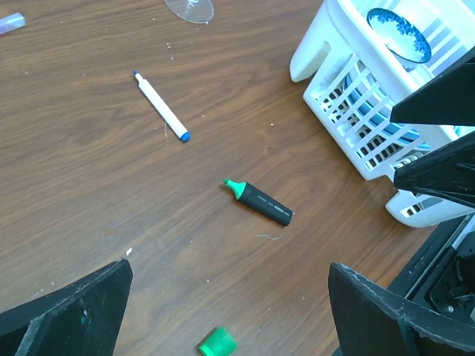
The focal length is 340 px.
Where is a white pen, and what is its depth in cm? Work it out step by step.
Position in the image: (150, 94)
Opposite edges: (133, 72), (188, 140)
Size in the image = √((188 − 133)² + (140 − 72)²) = 87 px
True size ≈ 11.3 cm
Distance = focal length × true size ÷ size in the image = 340 × 11.3 ÷ 87 = 44.2 cm
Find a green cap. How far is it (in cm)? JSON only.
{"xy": [219, 345], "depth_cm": 33.6}
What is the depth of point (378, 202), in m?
0.532
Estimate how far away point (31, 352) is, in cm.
7.9
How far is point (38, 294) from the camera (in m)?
0.301
